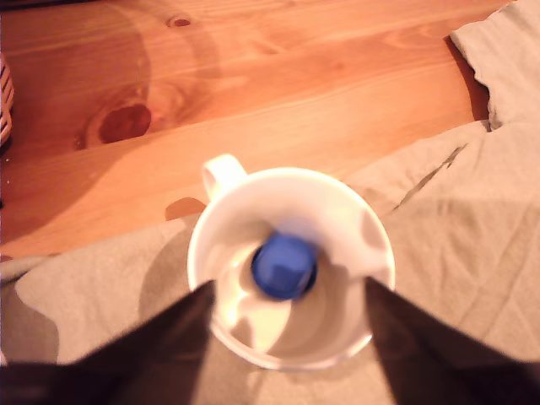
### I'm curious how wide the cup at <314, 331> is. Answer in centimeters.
I'd say 8.0 centimeters.

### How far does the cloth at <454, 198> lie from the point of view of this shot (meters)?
Estimated at 0.256 meters.

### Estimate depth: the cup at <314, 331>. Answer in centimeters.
Somewhere near 20.2 centimeters.

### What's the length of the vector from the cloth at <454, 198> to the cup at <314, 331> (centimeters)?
Estimated: 13.4 centimeters.

